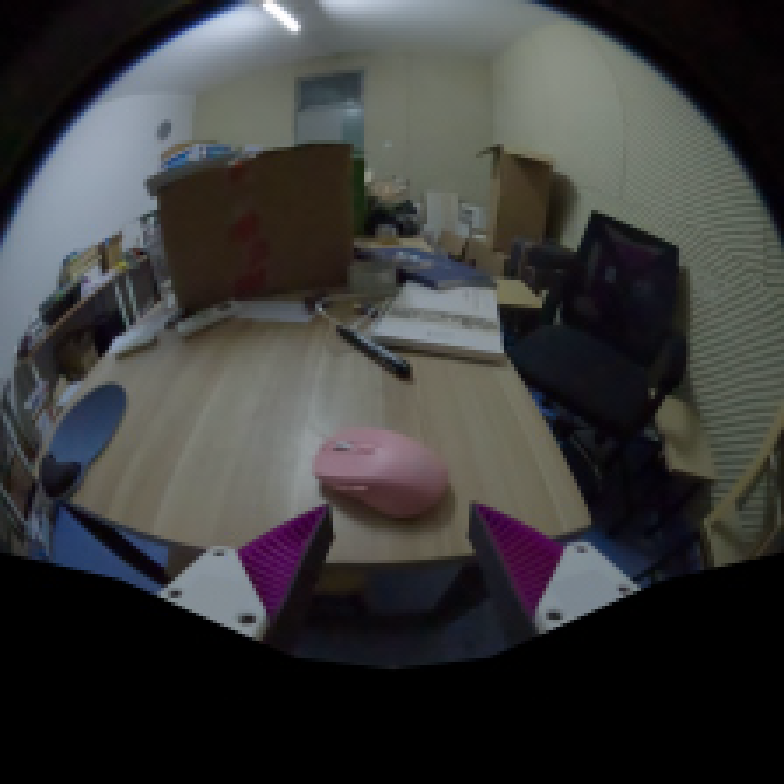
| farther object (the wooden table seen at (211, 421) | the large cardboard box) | large cardboard box |
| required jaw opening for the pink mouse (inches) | 2.5 |
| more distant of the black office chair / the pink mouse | black office chair |
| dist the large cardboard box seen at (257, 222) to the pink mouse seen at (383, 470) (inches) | 21.0 |
